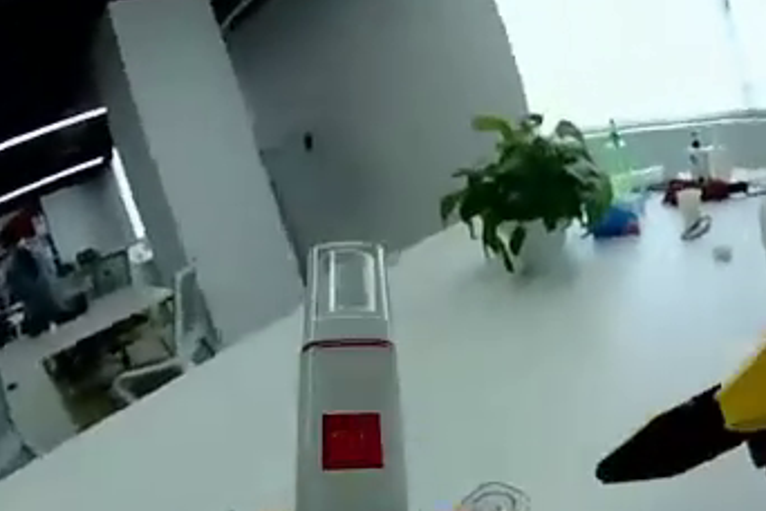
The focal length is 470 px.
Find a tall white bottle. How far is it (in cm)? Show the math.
Position in the image: (350, 438)
Endpoints: (299, 444), (402, 444)
Size in the image = 402 - 299 = 103 px
Actual size ≈ 2.5 cm
Distance = focal length × actual size / size in the image = 470 × 2.5 / 103 = 11.4 cm
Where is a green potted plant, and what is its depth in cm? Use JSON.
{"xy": [525, 184], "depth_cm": 89.8}
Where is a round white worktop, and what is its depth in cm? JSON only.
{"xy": [552, 382], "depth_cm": 60.8}
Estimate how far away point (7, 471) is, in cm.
142.6
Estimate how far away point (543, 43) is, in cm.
201.3
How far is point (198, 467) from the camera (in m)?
0.689
